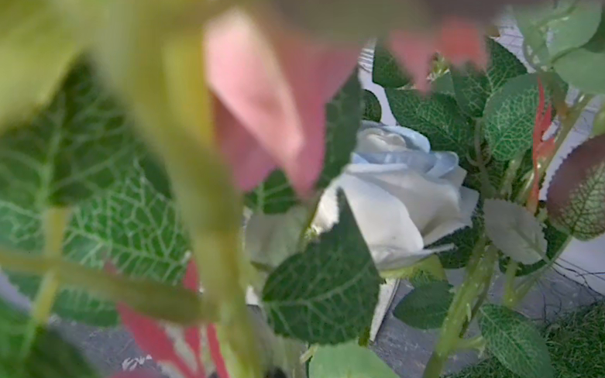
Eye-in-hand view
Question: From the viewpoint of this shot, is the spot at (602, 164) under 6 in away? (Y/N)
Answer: N

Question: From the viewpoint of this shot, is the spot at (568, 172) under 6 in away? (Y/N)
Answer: N

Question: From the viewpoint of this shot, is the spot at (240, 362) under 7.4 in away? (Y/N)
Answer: Y

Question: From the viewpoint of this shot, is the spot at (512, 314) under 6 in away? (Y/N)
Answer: N

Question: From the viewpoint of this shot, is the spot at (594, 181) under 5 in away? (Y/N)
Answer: N

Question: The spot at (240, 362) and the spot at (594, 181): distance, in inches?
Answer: 6.5

